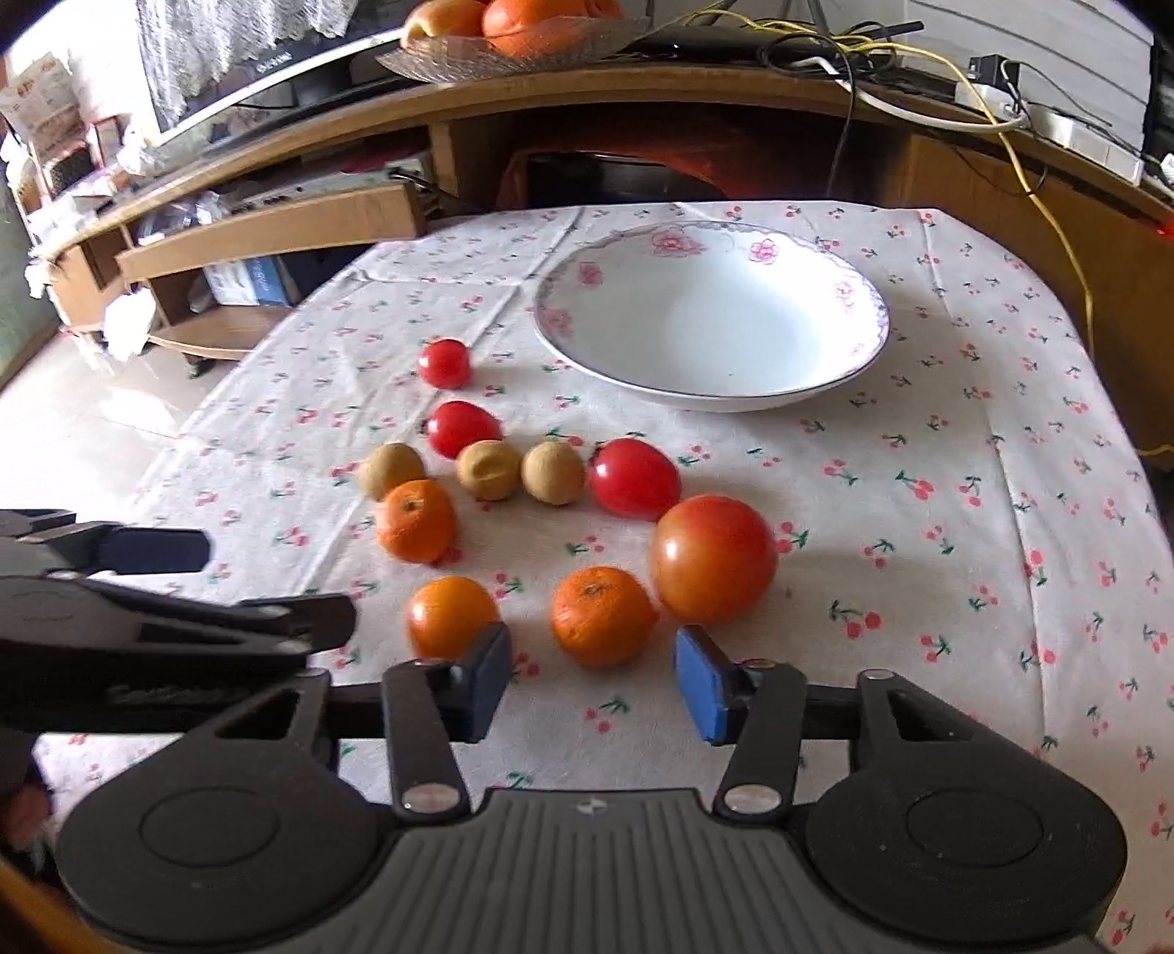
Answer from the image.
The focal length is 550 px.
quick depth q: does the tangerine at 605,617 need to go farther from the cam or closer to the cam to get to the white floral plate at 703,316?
Farther
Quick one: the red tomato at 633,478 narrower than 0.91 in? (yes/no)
No
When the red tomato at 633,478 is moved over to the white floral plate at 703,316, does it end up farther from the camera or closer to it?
Farther
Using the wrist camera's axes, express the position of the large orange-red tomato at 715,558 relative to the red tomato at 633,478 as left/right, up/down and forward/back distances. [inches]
Right by 0.8 in; down by 1.0 in; back by 1.6 in
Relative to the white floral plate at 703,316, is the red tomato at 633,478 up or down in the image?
Down
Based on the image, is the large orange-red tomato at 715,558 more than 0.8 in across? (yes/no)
Yes
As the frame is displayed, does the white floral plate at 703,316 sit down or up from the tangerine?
Up
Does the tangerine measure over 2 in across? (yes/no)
No
